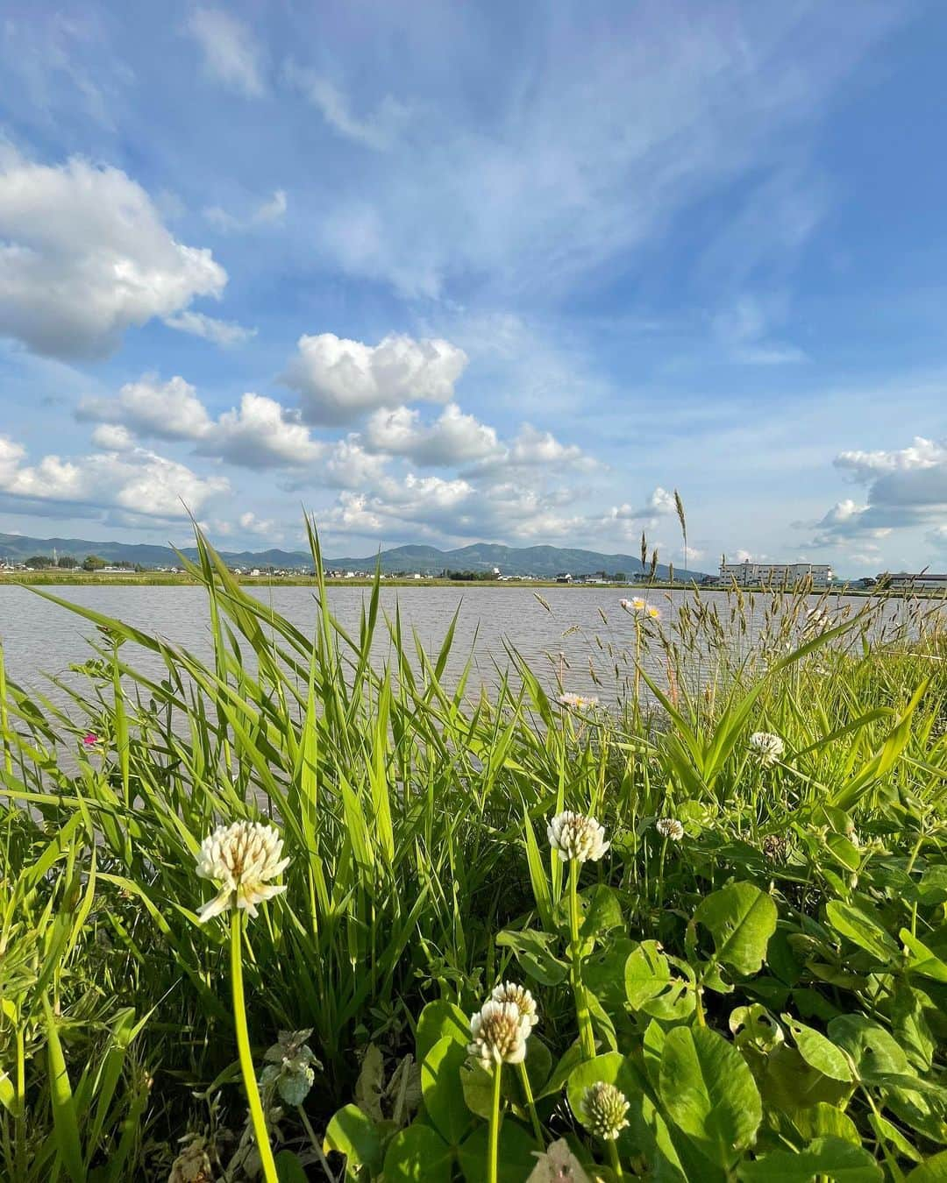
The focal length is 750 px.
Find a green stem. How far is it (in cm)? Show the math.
Location: (577, 967)
Edges: (572, 861), (586, 1058)
Span in pixels = √((586 - 572)² + (1058 - 861)²) = 197 px
Actual span ≈ 7.5 cm
Distance = focal length × actual span / span in pixels = 750 × 7.5 / 197 = 28.6 cm
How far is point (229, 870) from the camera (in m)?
0.229
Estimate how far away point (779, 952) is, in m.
0.398
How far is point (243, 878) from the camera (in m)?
0.227
